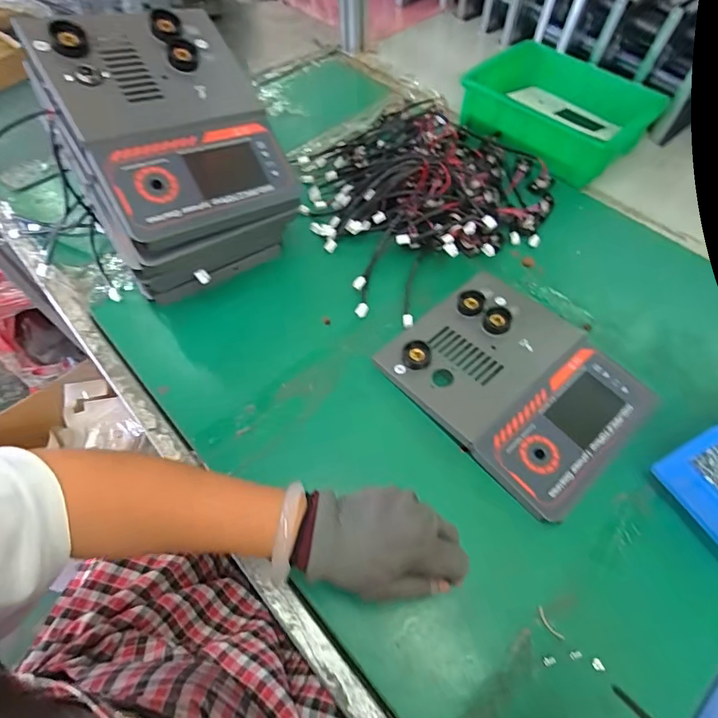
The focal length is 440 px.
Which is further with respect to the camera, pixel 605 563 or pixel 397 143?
pixel 397 143

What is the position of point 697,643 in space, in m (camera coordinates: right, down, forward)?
(0.262, 0.220, 0.340)

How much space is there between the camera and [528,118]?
61.9 cm

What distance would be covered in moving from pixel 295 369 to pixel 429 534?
0.24 meters

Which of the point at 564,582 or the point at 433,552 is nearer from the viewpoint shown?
the point at 433,552

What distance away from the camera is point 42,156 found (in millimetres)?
663

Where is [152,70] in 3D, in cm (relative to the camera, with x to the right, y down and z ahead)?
(-19.7, -27.5, 41.8)

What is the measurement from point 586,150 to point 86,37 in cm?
58.8

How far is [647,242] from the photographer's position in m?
0.55

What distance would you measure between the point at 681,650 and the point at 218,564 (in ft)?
1.57

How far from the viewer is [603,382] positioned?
433 millimetres

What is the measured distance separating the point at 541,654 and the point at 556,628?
2.3 cm

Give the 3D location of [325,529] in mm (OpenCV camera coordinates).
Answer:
(-23, 117, 300)

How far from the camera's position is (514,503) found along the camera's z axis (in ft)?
1.29

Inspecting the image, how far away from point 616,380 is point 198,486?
1.301ft

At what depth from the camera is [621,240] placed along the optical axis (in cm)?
55.4

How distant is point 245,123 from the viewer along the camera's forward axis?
0.45 metres

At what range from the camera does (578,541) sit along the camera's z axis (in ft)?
1.23

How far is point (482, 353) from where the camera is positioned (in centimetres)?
45.2

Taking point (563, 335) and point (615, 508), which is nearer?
point (615, 508)

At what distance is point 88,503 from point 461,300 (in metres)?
0.39

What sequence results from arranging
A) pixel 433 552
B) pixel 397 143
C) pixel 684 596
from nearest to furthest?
pixel 433 552 < pixel 684 596 < pixel 397 143

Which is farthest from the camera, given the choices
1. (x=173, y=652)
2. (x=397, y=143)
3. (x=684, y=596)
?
(x=397, y=143)
